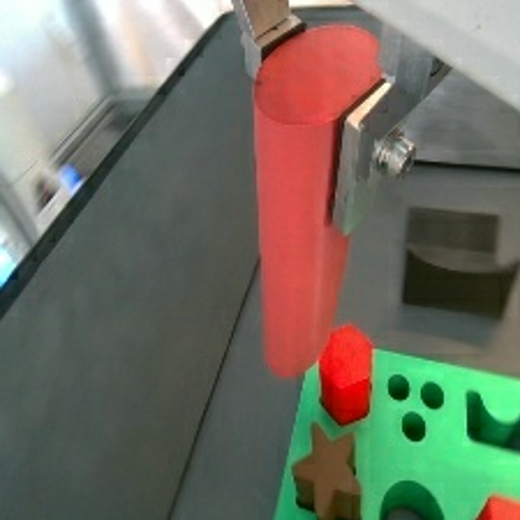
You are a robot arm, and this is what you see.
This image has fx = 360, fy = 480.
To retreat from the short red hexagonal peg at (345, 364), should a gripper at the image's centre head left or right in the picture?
left
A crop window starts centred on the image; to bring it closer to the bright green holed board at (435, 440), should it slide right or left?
right
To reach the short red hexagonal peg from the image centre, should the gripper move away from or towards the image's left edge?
away from
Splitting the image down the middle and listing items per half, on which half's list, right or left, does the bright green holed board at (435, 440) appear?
right
